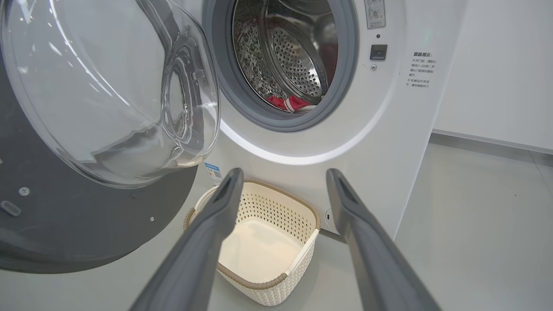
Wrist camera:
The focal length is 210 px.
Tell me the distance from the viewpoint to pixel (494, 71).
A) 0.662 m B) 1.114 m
A) 0.662 m
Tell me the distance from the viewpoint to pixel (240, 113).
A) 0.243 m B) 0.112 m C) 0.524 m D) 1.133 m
C) 0.524 m
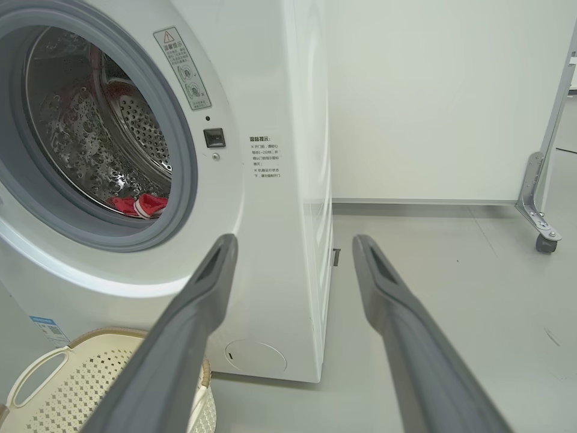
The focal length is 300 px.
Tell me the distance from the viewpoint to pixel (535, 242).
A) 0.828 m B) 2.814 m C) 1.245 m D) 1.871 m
A) 0.828 m
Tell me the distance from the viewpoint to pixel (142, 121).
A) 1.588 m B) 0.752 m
B) 0.752 m
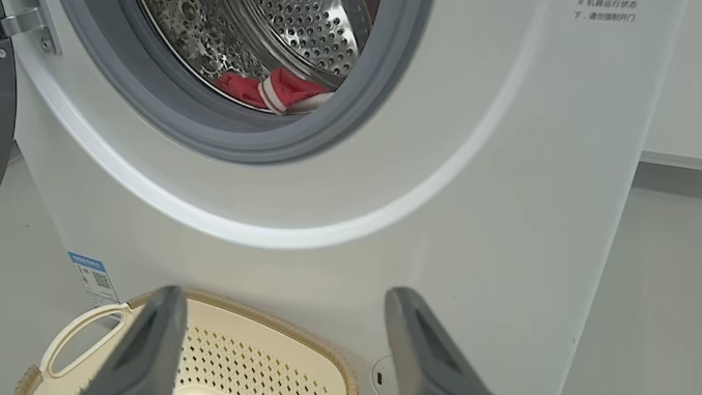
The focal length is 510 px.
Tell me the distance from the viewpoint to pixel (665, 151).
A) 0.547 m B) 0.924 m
B) 0.924 m
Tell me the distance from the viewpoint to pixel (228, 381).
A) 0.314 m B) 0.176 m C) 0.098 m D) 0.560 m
D) 0.560 m
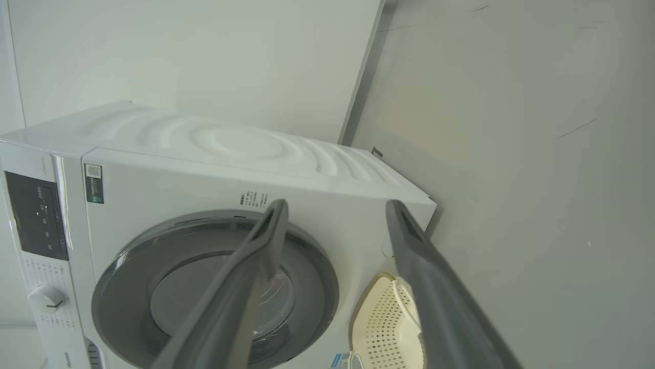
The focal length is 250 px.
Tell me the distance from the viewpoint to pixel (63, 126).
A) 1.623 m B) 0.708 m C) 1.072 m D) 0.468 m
D) 0.468 m
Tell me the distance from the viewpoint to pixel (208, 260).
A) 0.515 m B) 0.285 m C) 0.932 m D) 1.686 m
A) 0.515 m
